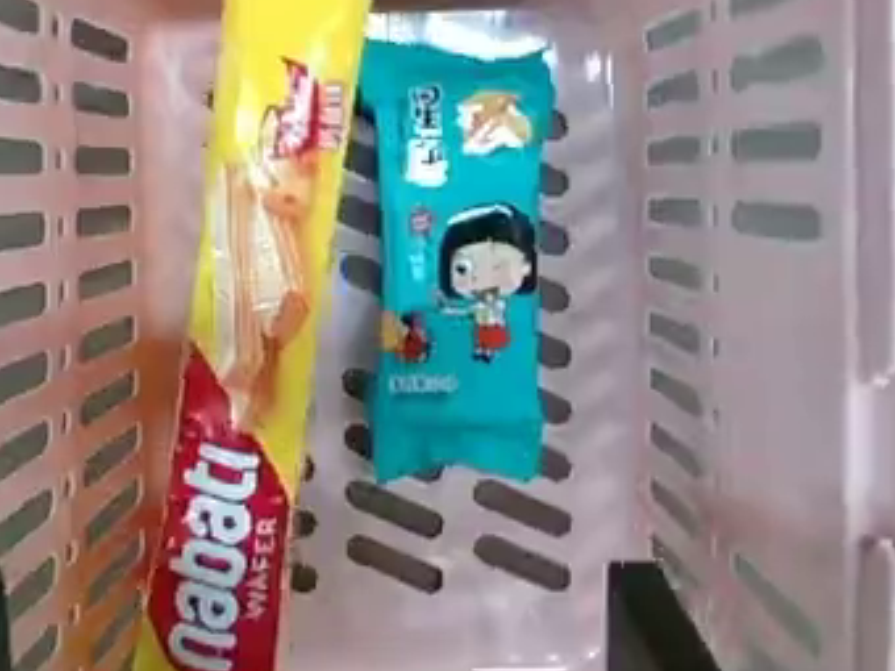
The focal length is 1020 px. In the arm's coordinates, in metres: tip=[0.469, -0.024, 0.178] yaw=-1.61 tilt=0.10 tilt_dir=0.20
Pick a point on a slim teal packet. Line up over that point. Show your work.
Slim teal packet: pixel (454, 256)
Going straight down, the gripper lands at: (361, 376)
Gap right in the picture ≈ 0.027 m
Gap up in the picture ≈ 0.041 m
Picture right, in the arm's axes = (cos(yaw), sin(yaw)) = (cos(-1.61), sin(-1.61)) = (-0.039, -0.999)
Picture up, in the arm's axes = (-sin(yaw), cos(yaw)) = (0.999, -0.039)
Move = gap right × picture right + gap up × picture up = 0.027 × (-0.039, -0.999) + 0.041 × (0.999, -0.039) = (0.040, -0.029) m
New position = tip + move = (0.469, -0.024) + (0.040, -0.029) = (0.509, -0.053) m
Distance to move = √(0.040² + (-0.029)²) = 0.049 m
Lined up before the move (within 0.02 m)? 0.049 ≥ 0.02, so no
